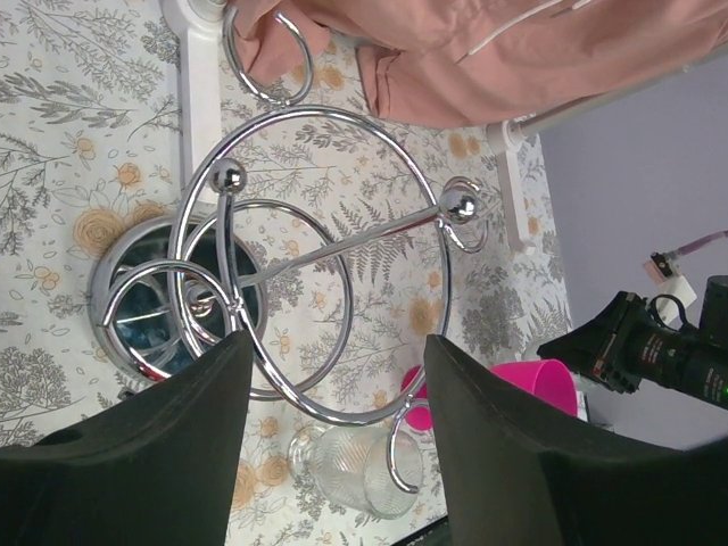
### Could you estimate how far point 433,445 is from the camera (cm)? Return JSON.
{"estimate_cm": 58.0}

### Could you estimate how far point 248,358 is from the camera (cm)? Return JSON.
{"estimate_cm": 13.8}

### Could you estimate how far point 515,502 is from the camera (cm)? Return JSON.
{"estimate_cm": 7.0}

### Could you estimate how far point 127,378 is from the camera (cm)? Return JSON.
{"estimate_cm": 37.2}

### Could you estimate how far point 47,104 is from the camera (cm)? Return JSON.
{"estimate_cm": 36.4}

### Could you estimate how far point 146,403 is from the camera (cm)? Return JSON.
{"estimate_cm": 8.9}

